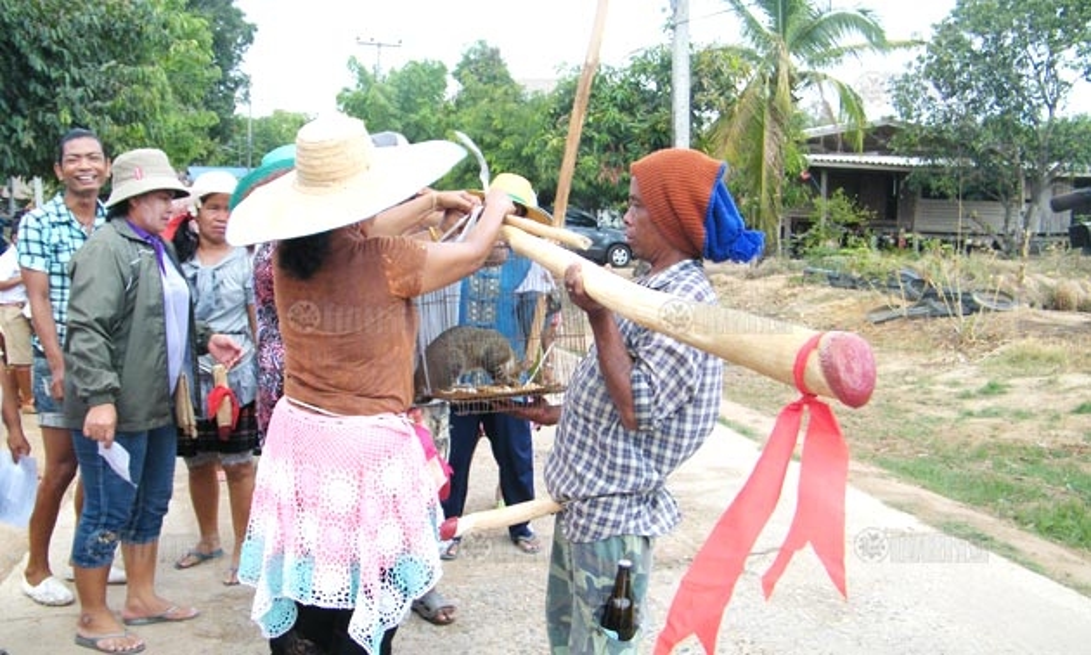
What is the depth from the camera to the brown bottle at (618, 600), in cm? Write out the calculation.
Edges: (621, 560), (620, 641)
Physical size parallel to the image plane ≈ 19.6 cm
Apparent size = √((621 − 620)² + (641 − 560)²) = 81 px
Focal length ≈ 960 px
Distance = focal length × physical size / apparent size = 960 × 19.6 / 81 = 232.3 cm
